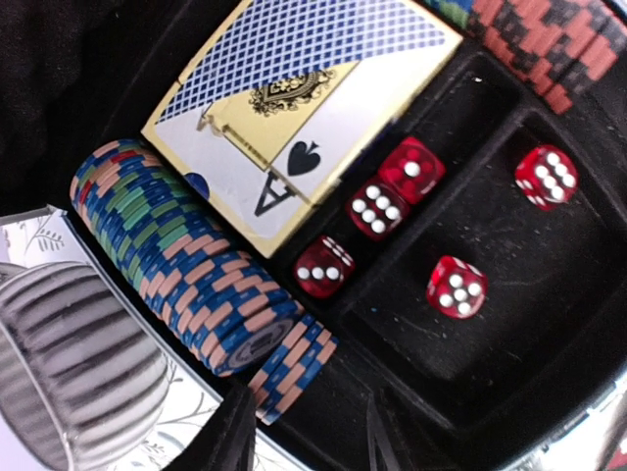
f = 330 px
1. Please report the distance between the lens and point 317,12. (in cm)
That's 8.8 cm.
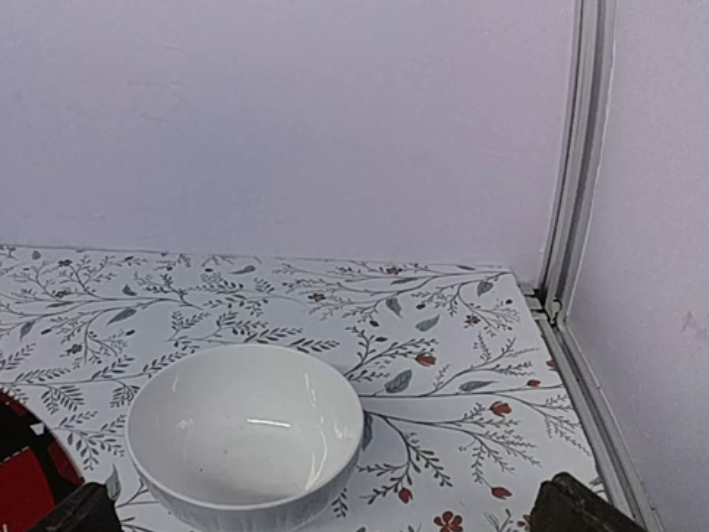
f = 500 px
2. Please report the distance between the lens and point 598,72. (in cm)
That's 40.7 cm.
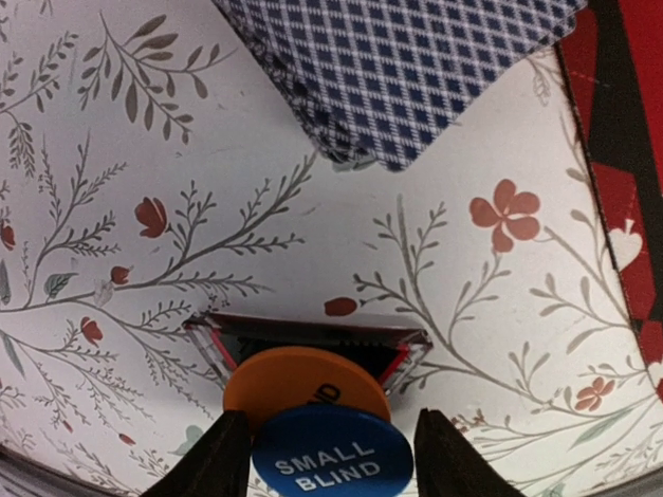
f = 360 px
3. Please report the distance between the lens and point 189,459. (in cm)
That's 6.5 cm.
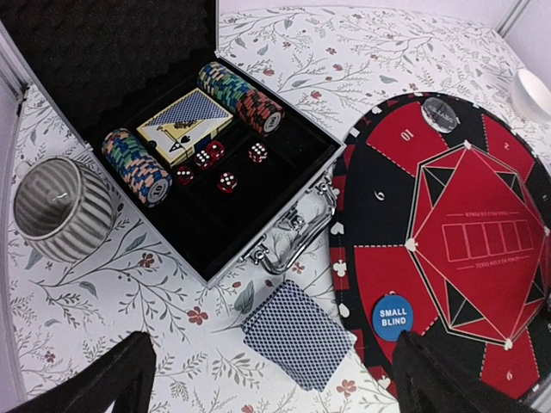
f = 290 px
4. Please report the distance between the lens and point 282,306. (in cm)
That's 24.8 cm.
